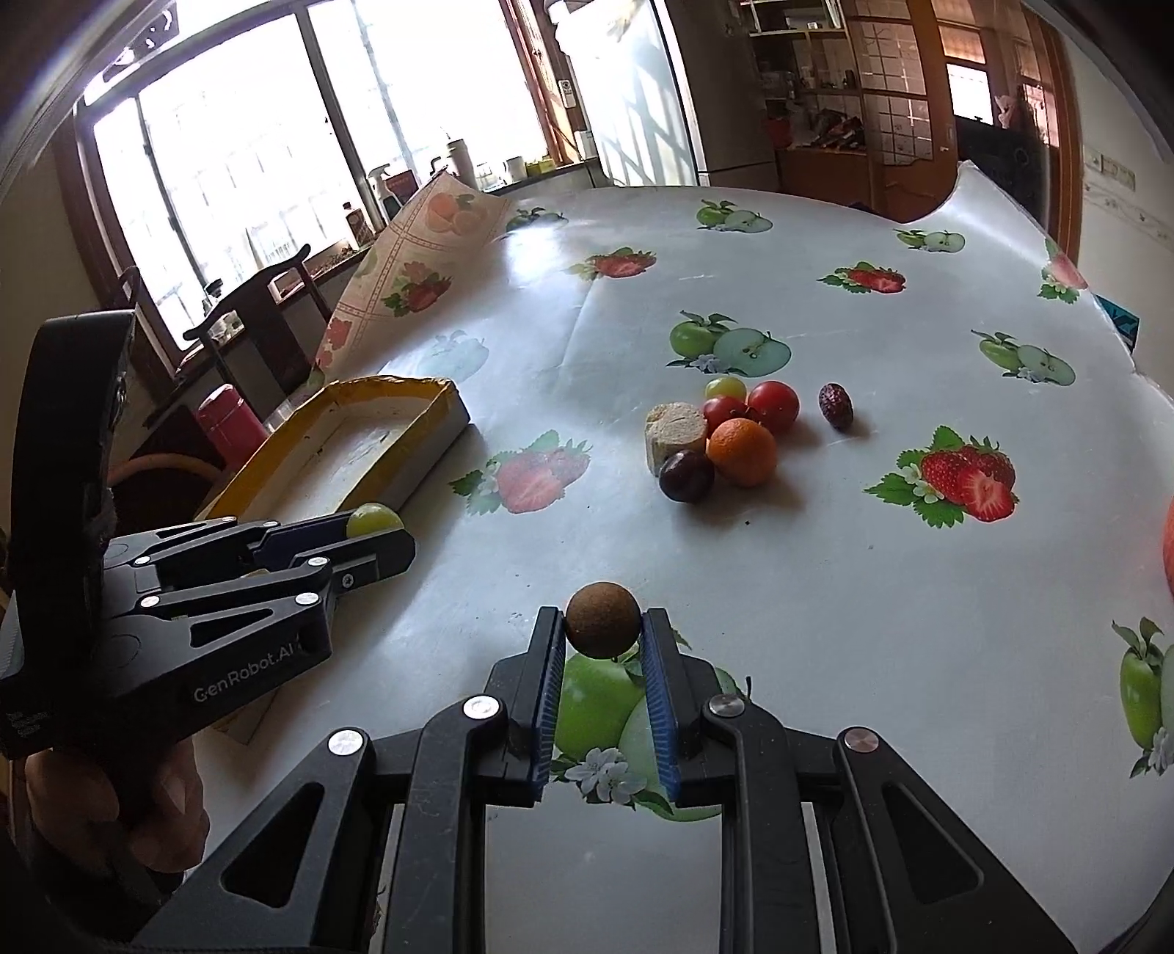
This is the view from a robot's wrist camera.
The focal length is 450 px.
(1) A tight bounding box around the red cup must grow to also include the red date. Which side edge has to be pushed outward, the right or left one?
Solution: Right
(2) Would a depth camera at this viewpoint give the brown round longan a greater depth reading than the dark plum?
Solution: No
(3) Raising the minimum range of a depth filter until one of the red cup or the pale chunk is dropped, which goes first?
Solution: The pale chunk
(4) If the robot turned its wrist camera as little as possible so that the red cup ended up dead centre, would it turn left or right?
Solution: Left
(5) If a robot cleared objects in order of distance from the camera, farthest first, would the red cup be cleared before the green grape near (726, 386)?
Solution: Yes
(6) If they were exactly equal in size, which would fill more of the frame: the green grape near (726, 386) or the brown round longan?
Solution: The brown round longan
